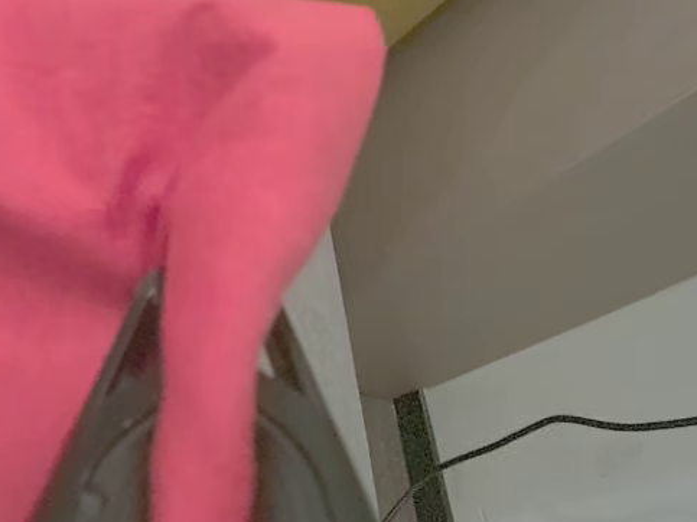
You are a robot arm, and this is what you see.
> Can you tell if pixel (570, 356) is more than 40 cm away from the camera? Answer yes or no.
Yes.
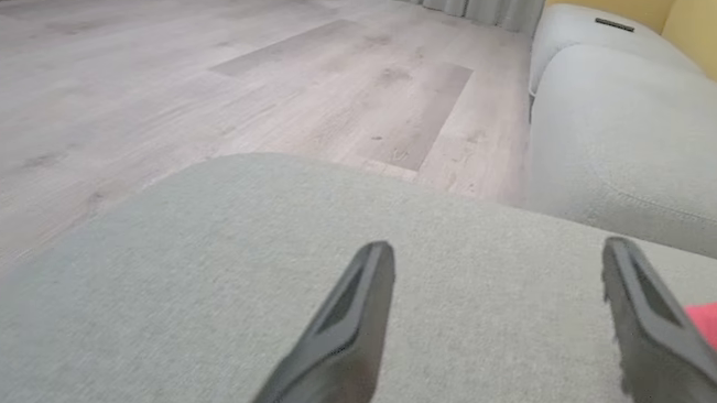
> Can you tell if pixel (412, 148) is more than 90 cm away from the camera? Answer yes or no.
Yes.
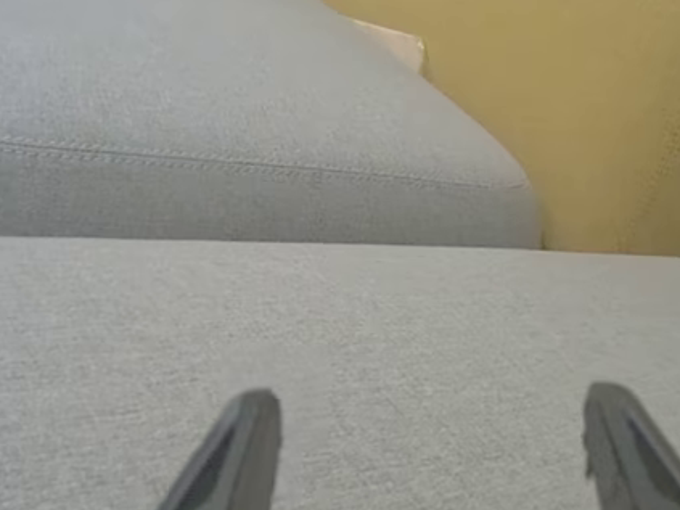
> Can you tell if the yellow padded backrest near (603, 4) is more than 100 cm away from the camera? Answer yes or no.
No.
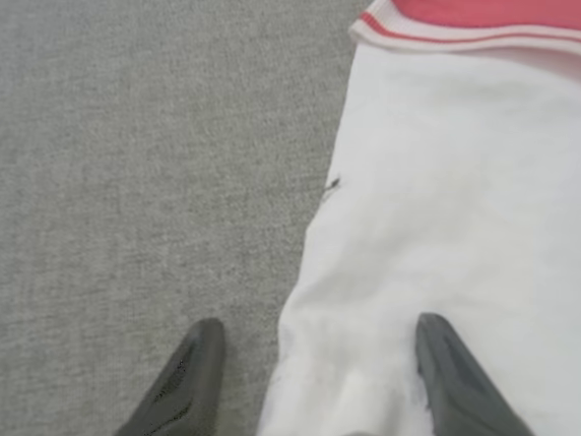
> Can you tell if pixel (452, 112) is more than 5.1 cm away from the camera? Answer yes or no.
Yes.
